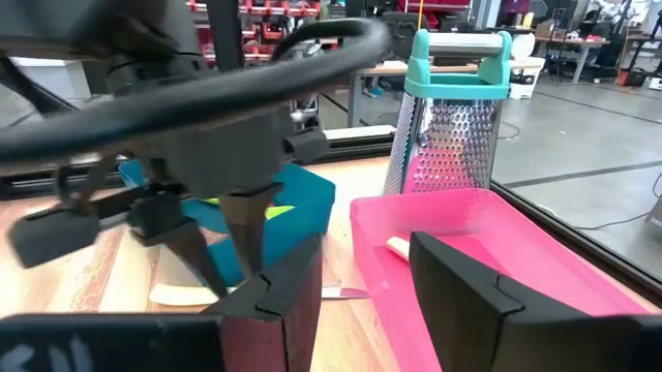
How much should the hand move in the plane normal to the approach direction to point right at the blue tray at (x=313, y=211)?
3.3 centimeters to the left; 11.2 centimeters down.
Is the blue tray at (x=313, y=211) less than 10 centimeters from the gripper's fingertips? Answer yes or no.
No.
